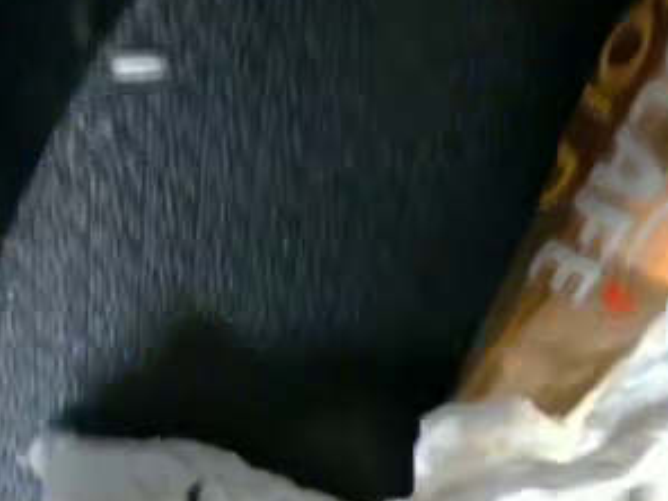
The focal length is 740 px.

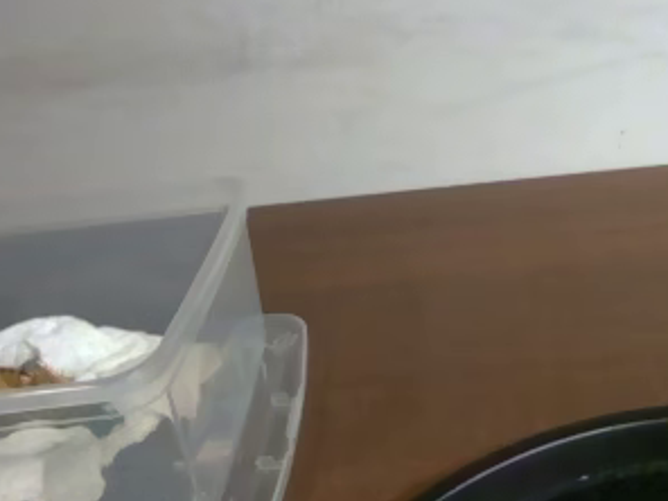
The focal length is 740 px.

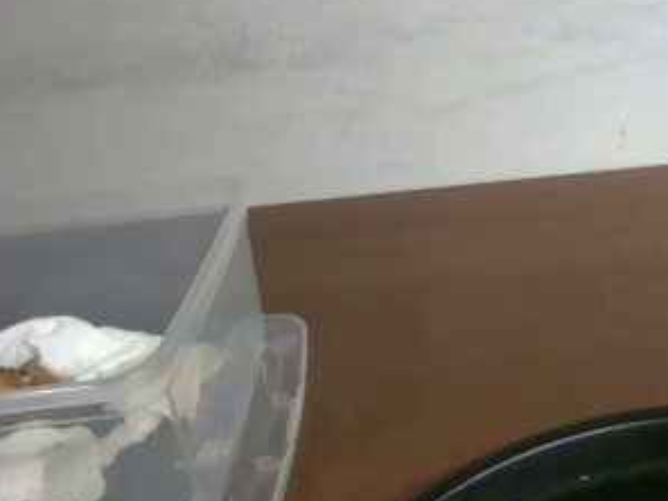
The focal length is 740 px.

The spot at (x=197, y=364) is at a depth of 30 centimeters.
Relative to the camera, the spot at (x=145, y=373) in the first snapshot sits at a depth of 11 centimeters.
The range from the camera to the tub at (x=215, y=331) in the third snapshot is 33 centimeters.
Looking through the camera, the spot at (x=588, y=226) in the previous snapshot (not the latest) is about 52 centimeters away.
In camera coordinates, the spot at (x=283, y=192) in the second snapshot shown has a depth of 65 centimeters.
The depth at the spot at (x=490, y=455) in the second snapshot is 31 centimeters.
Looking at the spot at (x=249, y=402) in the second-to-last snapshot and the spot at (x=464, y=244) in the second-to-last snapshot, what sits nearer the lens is the spot at (x=249, y=402) in the second-to-last snapshot.
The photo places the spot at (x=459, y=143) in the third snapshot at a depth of 61 centimeters.
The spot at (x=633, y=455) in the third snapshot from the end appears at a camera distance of 10 centimeters.
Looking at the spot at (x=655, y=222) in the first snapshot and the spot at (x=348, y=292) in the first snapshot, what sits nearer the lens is the spot at (x=655, y=222) in the first snapshot.
